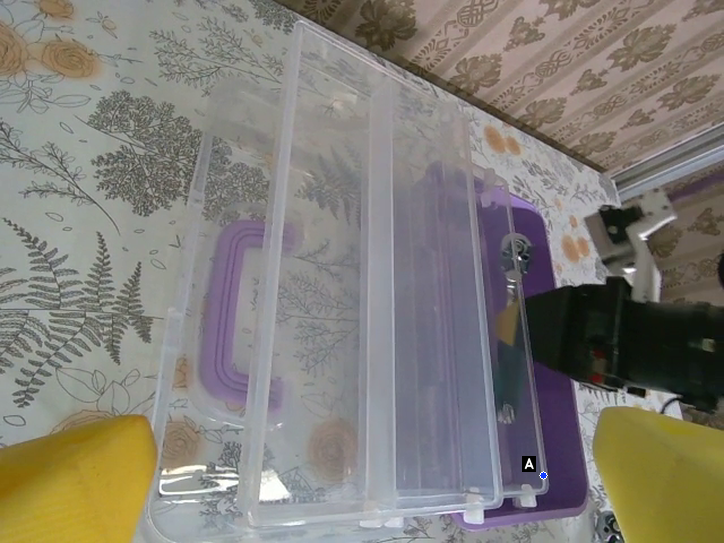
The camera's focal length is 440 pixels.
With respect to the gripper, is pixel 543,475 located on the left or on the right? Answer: right
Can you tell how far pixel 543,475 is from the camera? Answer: 27.1cm
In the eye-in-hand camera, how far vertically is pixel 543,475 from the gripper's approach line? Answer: down 16.0cm
